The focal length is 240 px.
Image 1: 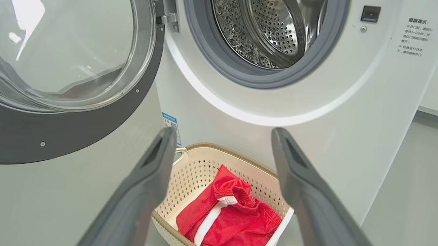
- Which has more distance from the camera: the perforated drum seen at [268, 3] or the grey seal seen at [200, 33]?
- Comparing the grey seal seen at [200, 33] with the perforated drum seen at [268, 3], the object at greater depth is the perforated drum.
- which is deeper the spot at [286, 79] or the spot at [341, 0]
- Measured from the camera, the farther of the spot at [286, 79] and the spot at [341, 0] is the spot at [286, 79].
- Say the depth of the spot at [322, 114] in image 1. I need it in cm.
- The spot at [322, 114] in image 1 sits 43.4 cm from the camera.
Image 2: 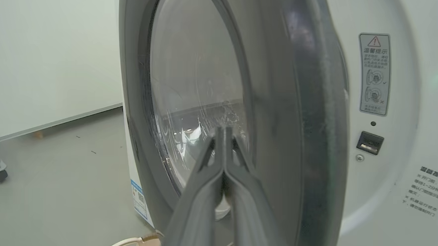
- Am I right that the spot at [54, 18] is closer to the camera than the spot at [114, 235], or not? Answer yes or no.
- No
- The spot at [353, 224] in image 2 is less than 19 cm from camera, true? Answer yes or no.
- No
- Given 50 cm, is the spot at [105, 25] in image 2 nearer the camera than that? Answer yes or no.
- No
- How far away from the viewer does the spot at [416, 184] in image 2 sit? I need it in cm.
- The spot at [416, 184] in image 2 appears at a camera distance of 23.0 cm.
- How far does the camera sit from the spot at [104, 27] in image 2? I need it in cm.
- The spot at [104, 27] in image 2 sits 101.5 cm from the camera.
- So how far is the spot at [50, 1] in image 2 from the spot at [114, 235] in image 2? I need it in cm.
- Straight-line distance, the spot at [50, 1] in image 2 to the spot at [114, 235] in image 2: 81.6 cm.
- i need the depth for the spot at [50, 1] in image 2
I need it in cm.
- From the lens, the spot at [50, 1] in image 2 is about 83.5 cm away.
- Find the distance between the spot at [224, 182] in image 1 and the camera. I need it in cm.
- The image puts the spot at [224, 182] in image 1 at a depth of 48.8 cm.
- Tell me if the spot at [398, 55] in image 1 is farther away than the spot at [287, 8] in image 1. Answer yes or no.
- No
